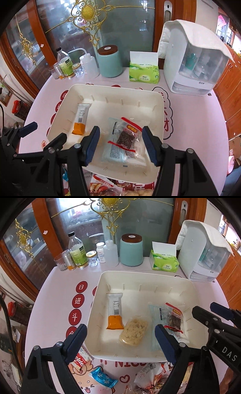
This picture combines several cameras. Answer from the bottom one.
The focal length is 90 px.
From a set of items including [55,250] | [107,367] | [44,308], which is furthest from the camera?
[55,250]

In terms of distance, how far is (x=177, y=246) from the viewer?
331mm

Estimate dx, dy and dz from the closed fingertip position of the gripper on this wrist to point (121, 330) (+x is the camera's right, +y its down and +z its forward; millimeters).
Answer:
(5, 56, 133)

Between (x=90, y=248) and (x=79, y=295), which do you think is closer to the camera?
(x=79, y=295)

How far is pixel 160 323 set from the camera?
9.22 inches

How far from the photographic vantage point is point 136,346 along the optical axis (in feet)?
0.782

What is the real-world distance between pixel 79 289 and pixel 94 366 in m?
0.298

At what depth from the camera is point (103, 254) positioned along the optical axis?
385mm

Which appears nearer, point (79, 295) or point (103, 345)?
point (103, 345)

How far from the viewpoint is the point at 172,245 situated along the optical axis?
0.328m

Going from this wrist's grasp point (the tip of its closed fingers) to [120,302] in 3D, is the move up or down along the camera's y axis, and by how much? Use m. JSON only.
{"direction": "up", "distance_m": 0.029}

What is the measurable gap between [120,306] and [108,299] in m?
0.046

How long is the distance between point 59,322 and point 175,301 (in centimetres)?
44.3

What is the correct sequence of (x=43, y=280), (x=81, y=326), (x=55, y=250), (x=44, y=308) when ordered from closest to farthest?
(x=81, y=326)
(x=44, y=308)
(x=55, y=250)
(x=43, y=280)

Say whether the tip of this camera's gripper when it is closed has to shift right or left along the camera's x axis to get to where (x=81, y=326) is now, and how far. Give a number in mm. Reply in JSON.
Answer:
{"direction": "left", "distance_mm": 45}

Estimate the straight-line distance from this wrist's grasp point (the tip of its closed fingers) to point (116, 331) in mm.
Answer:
146

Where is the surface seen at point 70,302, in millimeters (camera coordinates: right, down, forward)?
(-195, 11, 329)

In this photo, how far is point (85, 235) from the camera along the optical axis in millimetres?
357

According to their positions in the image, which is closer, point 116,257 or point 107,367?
point 107,367

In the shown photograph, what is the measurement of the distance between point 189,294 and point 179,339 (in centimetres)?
15.6

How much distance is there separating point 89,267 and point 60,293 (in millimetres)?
195

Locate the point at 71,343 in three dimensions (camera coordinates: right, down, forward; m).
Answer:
(-0.044, 0.040, 0.070)

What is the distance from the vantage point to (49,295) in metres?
0.358

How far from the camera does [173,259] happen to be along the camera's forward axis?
1.111 feet

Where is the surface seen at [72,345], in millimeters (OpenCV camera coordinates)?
(-44, 42, 71)

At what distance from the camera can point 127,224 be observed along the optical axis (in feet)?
1.063

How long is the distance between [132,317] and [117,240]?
0.379 m
